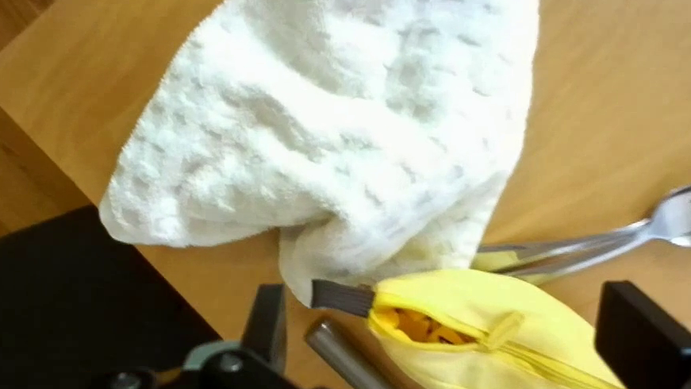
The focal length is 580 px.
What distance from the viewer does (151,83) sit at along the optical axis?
13.23 inches

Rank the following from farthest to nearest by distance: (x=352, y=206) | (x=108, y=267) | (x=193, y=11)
(x=108, y=267) > (x=193, y=11) > (x=352, y=206)

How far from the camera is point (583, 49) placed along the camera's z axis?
1.102 ft

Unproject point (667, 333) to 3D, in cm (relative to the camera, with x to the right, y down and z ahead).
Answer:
(7.1, 3.1, 12.7)

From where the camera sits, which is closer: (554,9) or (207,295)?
(554,9)

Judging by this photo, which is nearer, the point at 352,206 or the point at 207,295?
the point at 352,206

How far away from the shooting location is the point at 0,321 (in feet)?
4.088

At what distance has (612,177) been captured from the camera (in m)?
0.360

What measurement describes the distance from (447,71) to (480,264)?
147 mm

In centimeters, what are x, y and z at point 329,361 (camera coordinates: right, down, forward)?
(-1.0, 10.8, 37.0)

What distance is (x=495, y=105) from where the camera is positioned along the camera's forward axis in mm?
272

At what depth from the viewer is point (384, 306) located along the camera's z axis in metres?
0.301

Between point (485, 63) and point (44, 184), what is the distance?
111.9 cm

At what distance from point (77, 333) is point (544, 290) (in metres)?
1.137

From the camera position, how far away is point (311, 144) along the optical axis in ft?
0.894

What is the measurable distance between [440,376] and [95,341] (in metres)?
1.117

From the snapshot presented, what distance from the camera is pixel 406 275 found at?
319mm

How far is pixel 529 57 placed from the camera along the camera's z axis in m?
0.282

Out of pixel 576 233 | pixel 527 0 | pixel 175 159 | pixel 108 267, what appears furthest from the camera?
pixel 108 267

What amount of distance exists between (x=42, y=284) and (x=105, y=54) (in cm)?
104.2

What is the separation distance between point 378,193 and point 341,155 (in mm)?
26

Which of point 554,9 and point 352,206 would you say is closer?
point 352,206

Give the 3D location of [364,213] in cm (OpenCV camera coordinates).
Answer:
(0.8, 0.9, 25.3)
